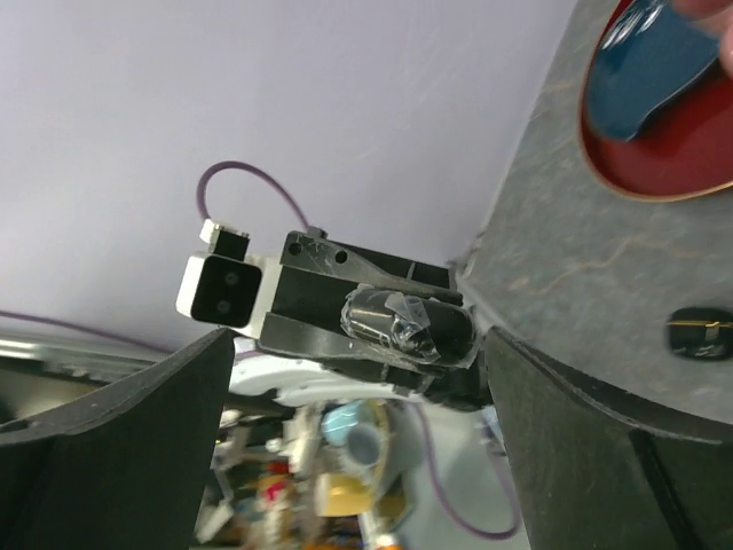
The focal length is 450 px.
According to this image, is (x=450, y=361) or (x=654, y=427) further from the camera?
(x=450, y=361)

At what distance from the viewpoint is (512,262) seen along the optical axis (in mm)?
653

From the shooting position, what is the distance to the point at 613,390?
9.2 centimetres

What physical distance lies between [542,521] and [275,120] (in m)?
0.675

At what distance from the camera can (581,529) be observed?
0.084m

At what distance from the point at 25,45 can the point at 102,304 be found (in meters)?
0.388

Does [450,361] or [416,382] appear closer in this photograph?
[450,361]

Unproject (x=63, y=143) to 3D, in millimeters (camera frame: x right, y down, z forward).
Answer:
(-435, -191, 640)

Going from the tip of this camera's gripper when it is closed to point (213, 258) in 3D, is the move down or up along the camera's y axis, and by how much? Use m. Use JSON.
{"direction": "up", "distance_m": 0.031}

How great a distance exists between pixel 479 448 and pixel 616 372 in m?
0.256

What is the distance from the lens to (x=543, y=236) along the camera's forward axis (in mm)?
598

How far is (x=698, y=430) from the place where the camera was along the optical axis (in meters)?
0.066

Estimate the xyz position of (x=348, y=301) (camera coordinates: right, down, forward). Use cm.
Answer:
(-0.7, 1.2, 20.1)

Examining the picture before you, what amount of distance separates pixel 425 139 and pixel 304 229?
252 millimetres

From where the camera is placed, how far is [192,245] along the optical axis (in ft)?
2.420

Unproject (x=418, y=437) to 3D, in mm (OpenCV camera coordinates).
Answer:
(99, 294, 816)

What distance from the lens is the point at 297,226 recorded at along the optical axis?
757 mm

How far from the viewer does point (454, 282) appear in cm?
25.2

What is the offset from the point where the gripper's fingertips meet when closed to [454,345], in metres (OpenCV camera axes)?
(0.036, 0.005, 0.019)

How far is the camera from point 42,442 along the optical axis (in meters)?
0.062

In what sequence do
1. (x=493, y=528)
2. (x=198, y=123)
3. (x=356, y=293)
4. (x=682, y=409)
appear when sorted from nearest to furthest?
(x=356, y=293)
(x=682, y=409)
(x=493, y=528)
(x=198, y=123)

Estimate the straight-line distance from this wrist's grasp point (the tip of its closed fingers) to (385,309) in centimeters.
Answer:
3.4

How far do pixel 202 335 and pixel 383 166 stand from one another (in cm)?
43.9

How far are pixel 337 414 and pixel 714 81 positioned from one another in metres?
0.846

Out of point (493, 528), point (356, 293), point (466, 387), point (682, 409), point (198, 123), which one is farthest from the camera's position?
point (198, 123)

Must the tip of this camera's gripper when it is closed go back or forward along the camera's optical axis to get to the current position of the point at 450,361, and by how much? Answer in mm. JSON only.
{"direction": "forward", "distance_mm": 23}

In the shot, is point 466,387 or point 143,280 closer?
point 466,387
